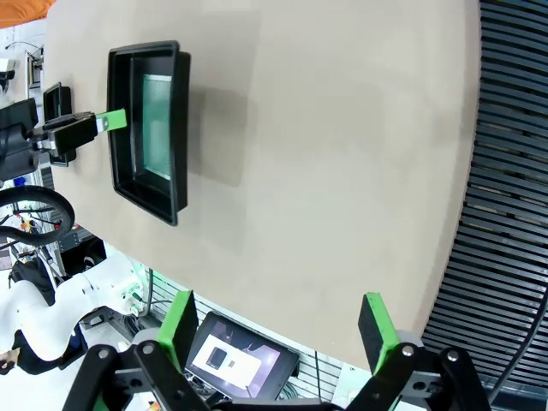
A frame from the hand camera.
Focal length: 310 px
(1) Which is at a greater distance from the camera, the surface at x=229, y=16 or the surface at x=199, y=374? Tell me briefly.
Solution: That would be the surface at x=199, y=374.
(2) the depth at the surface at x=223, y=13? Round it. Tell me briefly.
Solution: Close to 11 inches.
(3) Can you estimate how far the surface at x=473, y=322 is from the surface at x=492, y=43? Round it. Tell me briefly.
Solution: Around 9 inches, point to point.
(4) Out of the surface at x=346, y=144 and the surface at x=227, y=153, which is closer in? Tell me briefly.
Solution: Pretty sure it's the surface at x=346, y=144.
